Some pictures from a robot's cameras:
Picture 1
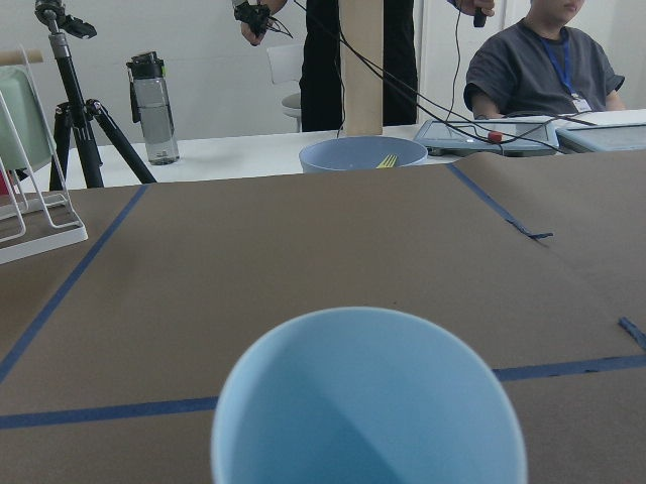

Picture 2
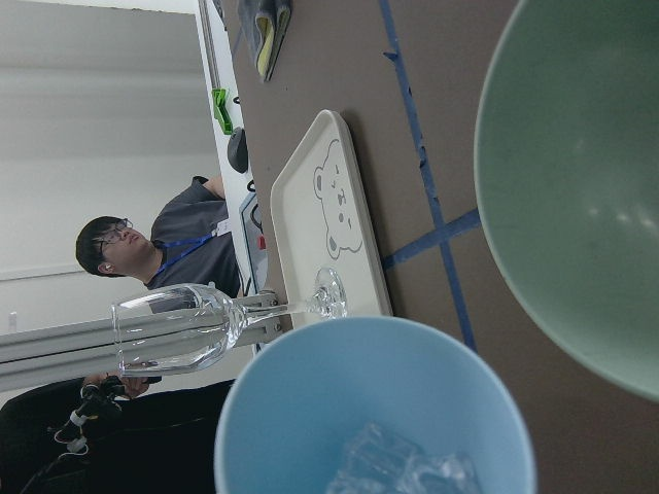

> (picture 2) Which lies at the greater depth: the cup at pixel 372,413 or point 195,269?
I'd go with point 195,269.
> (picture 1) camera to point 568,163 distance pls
About 24.1 in from the camera.
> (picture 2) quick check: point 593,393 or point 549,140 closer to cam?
Point 549,140 is in front.
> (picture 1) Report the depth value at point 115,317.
That's 13.6 in.
